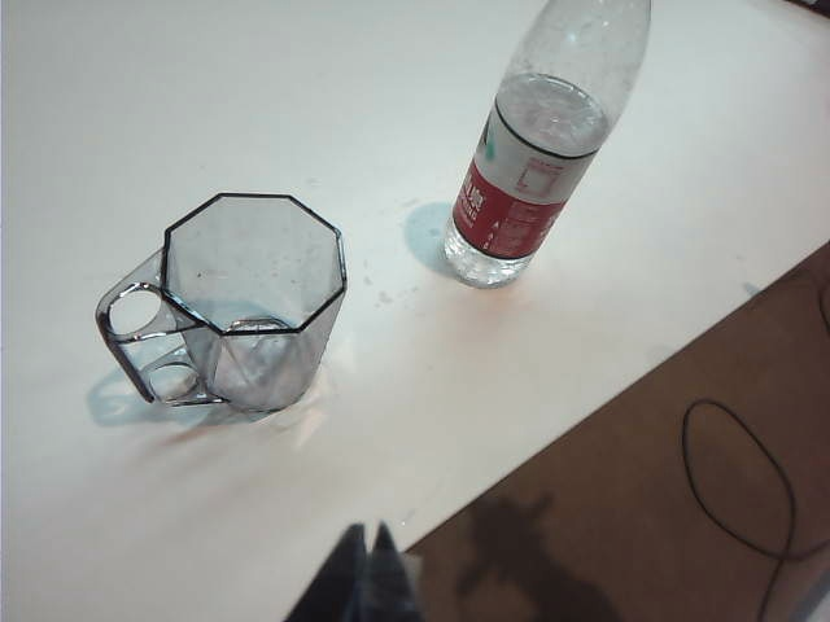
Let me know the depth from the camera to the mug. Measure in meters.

0.332

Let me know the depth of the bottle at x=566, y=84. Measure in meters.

0.283

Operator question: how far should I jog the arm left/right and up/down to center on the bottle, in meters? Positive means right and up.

(0.074, 0.038)

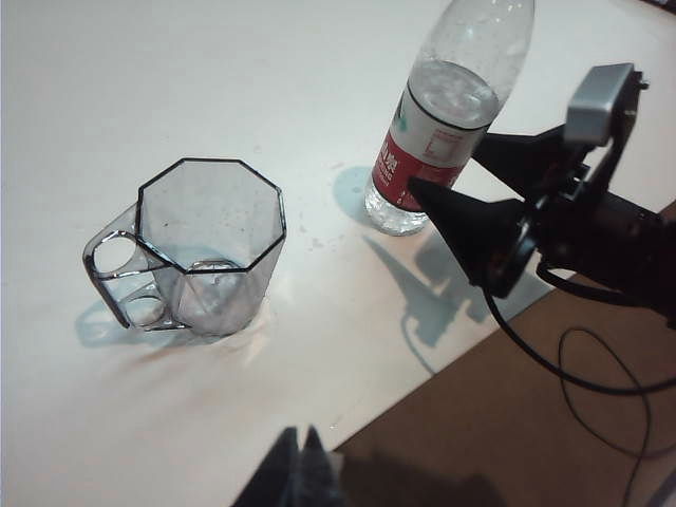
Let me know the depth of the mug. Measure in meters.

0.333

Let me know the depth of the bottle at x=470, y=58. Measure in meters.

0.278

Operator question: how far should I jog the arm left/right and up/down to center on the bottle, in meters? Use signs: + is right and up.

(0.078, 0.044)

